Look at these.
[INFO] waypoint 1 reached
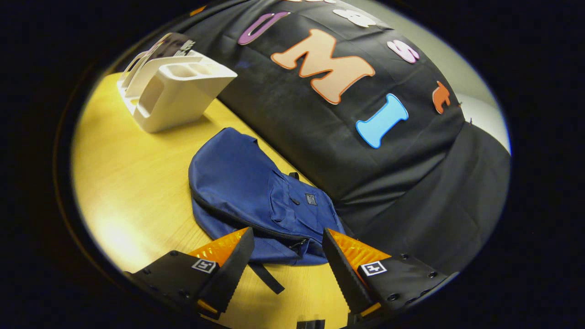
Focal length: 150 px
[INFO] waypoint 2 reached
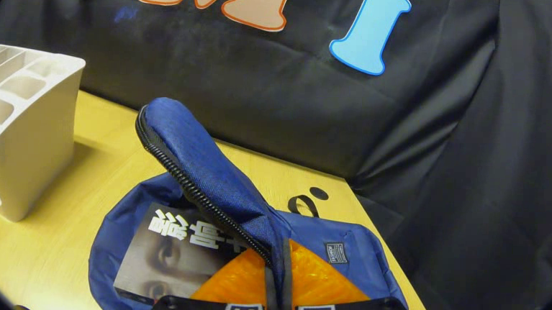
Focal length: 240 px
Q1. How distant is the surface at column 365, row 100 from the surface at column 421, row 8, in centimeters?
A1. Approximately 39.1 cm

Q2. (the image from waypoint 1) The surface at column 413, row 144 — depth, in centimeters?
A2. Approximately 58.9 cm

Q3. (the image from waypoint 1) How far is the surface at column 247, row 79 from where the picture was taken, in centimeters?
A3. Approximately 52.1 cm

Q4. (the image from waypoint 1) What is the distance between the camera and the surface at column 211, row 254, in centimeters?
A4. Approximately 7.6 cm

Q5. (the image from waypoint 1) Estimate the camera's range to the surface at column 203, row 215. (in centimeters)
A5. Approximately 16.9 cm

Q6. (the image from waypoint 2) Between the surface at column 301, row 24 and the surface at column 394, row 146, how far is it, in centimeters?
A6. Approximately 49.2 cm

